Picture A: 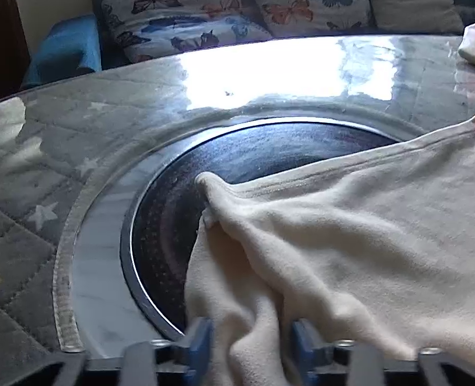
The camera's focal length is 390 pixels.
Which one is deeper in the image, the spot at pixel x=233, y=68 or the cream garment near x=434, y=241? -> The spot at pixel x=233, y=68 is the farther one.
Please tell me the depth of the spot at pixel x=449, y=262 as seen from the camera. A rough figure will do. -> 19 centimetres or so.
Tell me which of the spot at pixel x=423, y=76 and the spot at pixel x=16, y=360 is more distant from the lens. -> The spot at pixel x=423, y=76 is more distant.
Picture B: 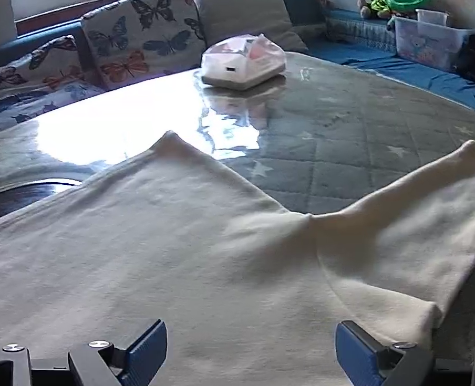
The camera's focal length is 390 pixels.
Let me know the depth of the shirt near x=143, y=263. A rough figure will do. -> Roughly 25 centimetres from the viewpoint.
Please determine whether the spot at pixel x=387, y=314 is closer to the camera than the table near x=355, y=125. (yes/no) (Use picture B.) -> Yes.
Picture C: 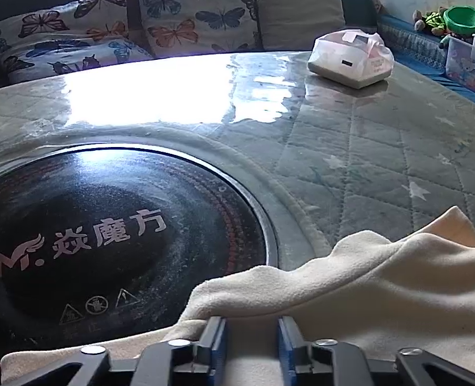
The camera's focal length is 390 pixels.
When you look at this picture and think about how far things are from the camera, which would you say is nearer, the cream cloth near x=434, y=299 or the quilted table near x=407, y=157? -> That's the cream cloth.
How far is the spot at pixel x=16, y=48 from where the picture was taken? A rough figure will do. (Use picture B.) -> Around 154 centimetres.
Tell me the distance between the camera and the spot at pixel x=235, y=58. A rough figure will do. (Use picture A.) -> It's about 46 centimetres away.
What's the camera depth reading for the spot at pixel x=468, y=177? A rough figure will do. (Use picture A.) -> It's 25 centimetres away.
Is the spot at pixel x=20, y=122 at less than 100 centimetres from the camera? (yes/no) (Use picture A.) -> Yes.
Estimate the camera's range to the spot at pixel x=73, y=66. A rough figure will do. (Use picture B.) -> The depth is 165 centimetres.
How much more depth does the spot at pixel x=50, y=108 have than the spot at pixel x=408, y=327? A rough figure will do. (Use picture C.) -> Depth difference is 22 centimetres.
